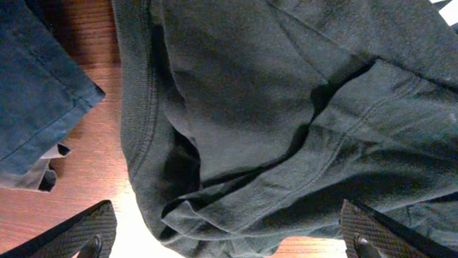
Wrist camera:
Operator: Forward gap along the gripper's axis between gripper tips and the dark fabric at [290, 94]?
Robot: Around 5.4 centimetres
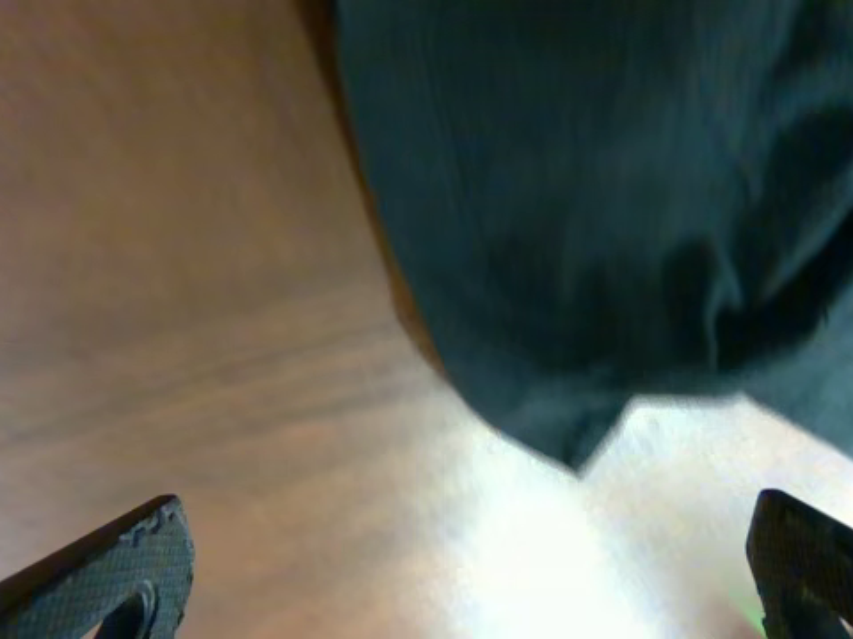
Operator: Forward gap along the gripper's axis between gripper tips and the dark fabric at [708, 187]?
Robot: Around 11.3 centimetres
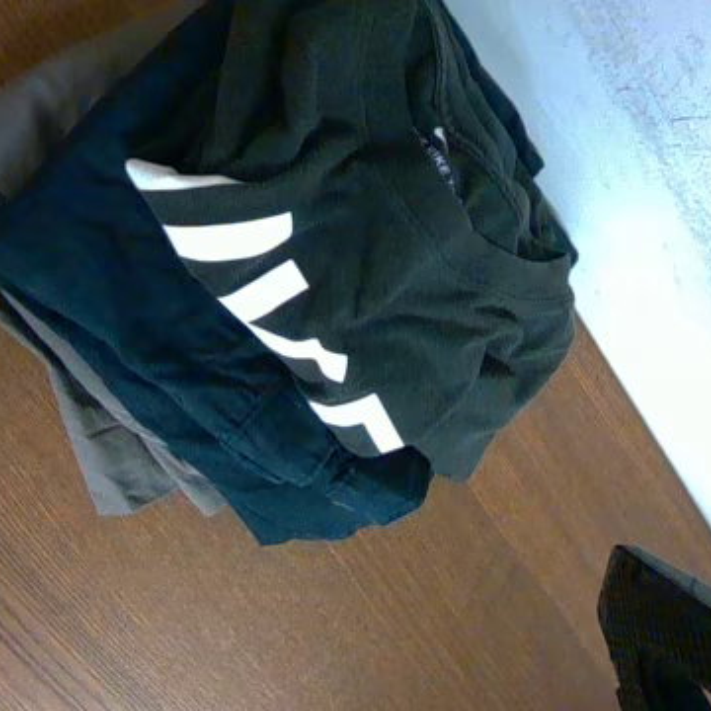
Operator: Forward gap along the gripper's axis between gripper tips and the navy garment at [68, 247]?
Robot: Around 20.1 centimetres
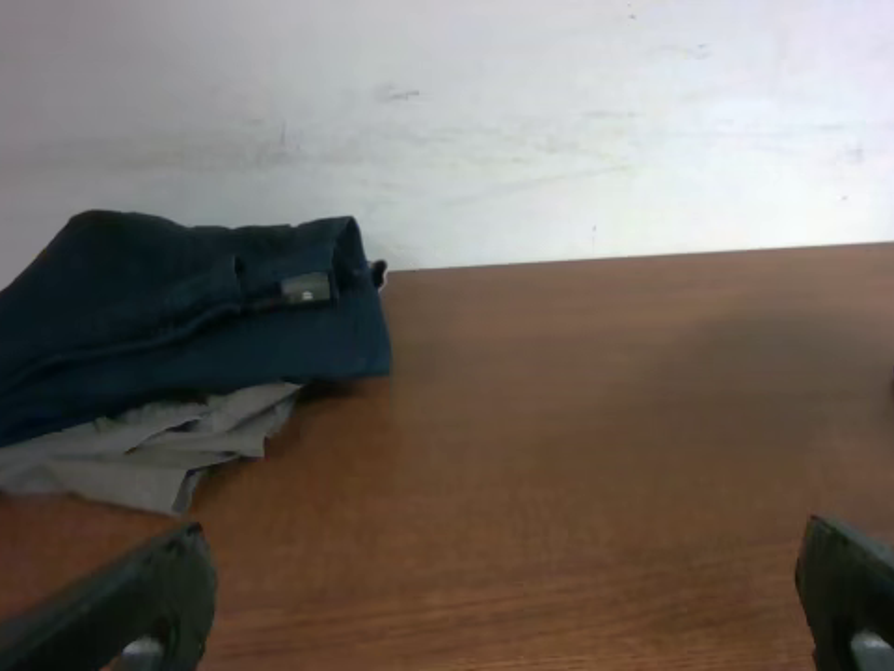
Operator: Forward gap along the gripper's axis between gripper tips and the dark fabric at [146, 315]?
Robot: Around 26.2 centimetres
